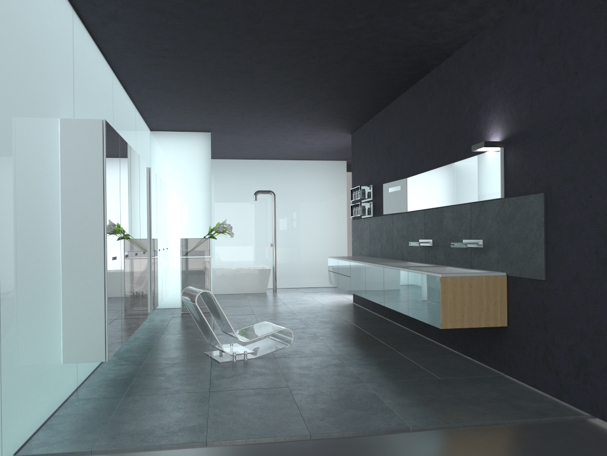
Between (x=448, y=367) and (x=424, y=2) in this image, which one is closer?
(x=424, y=2)

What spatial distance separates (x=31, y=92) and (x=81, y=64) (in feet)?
5.55

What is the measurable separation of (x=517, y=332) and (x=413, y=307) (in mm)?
1198

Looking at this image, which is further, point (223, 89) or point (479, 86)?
point (223, 89)

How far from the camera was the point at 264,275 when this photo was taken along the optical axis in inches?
558

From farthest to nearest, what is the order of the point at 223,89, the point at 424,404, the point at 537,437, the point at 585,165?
1. the point at 223,89
2. the point at 424,404
3. the point at 585,165
4. the point at 537,437

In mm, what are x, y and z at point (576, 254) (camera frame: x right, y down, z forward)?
(2297, 126, 4422)

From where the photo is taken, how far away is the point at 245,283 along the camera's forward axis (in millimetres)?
14100

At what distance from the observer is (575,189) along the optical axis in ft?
14.5

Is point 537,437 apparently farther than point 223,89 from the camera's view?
No

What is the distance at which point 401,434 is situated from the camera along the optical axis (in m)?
3.97

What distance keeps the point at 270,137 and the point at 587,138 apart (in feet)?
27.9

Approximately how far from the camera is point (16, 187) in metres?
3.73

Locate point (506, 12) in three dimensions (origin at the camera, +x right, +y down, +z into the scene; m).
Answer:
(2.10, -2.35, 5.45)

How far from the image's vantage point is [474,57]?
20.1 feet

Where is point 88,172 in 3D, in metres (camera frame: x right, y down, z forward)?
(-1.96, -0.61, 4.78)

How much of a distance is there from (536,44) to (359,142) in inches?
248

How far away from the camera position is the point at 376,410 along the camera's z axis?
4.46 metres

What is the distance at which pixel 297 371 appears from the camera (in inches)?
228

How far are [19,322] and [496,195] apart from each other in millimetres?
4613

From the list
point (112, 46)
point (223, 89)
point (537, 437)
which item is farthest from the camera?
point (223, 89)

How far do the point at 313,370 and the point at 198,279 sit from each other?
17.1 feet

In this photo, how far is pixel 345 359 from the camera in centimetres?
634
